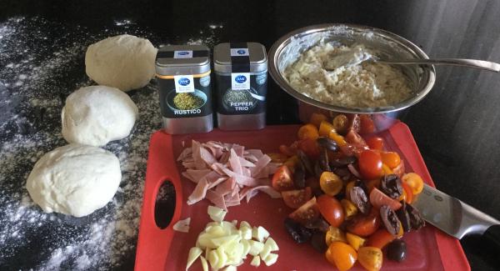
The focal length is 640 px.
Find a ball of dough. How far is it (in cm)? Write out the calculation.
Location: (74, 179)
Opposite edges: (27, 188), (120, 171)
Size in pixels = sqrt((120 - 27)^2 + (188 - 171)^2) = 95 px
Actual size ≈ 9.5 cm
Depth = focal length * actual size / size in pixels = 640 * 9.5 / 95 = 64.0 cm
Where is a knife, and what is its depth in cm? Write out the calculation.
Location: (456, 216)
Opposite edges: (417, 198), (499, 235)
Size in pixels = sqrt((499 - 417)^2 + (235 - 198)^2) = 90 px
Actual size ≈ 8.6 cm
Depth = focal length * actual size / size in pixels = 640 * 8.6 / 90 = 61.2 cm
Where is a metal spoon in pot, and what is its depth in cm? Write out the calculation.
Location: (367, 57)
Opposite edges: (324, 63), (499, 65)
Size in pixels = sqrt((499 - 324)^2 + (65 - 63)^2) = 175 px
Actual size ≈ 20.3 cm
Depth = focal length * actual size / size in pixels = 640 * 20.3 / 175 = 74.2 cm
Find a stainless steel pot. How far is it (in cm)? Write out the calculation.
Location: (352, 37)
Opposite edges: (268, 53), (435, 77)
Size in pixels = sqrt((435 - 268)^2 + (77 - 53)^2) = 169 px
Actual size ≈ 20.0 cm
Depth = focal length * actual size / size in pixels = 640 * 20.0 / 169 = 75.7 cm
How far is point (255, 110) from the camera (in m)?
0.705
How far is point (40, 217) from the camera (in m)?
0.655
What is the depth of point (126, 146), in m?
0.722
